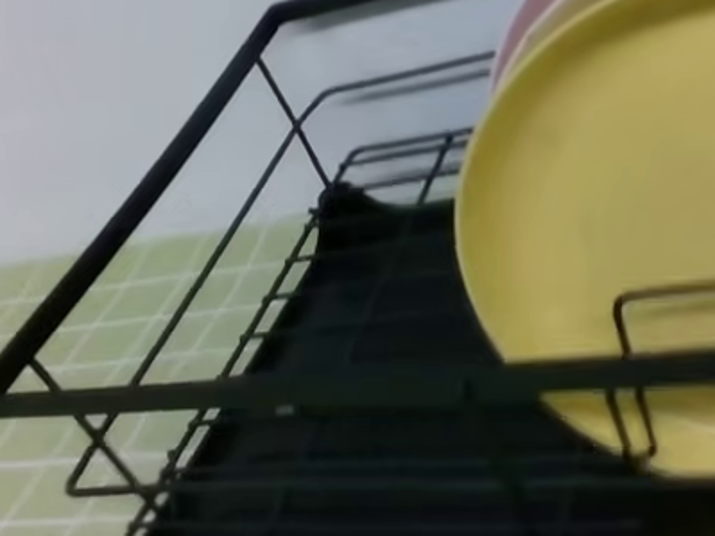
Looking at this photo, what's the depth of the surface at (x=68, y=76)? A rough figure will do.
Approx. 27 in
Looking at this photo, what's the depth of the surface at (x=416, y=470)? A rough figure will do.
Approx. 19 in
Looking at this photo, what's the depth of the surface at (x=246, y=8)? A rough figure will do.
Approx. 24 in
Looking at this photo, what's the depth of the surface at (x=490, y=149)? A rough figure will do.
Approx. 13 in
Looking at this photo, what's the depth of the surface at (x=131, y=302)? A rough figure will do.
Approx. 27 in
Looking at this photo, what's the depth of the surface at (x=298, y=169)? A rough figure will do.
Approx. 27 in
